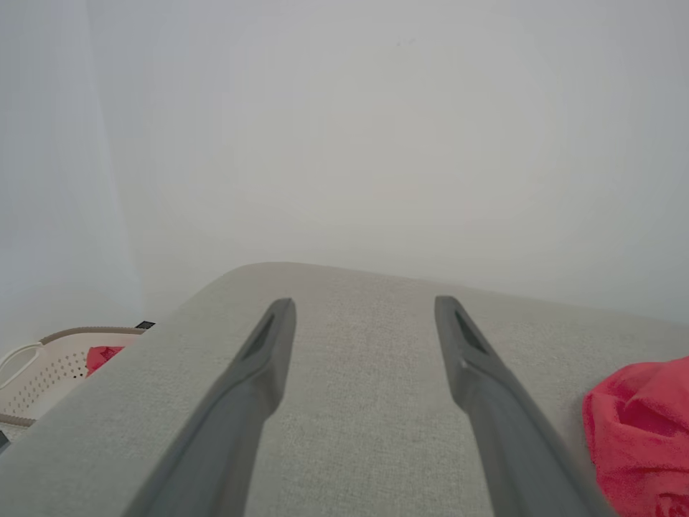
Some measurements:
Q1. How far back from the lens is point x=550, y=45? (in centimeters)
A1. 51.4cm

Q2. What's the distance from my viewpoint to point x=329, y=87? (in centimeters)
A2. 60.4cm

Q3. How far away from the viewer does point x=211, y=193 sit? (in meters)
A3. 0.740m

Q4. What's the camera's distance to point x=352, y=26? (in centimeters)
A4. 55.5cm

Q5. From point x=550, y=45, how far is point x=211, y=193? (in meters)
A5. 0.666m

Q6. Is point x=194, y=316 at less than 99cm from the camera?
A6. yep

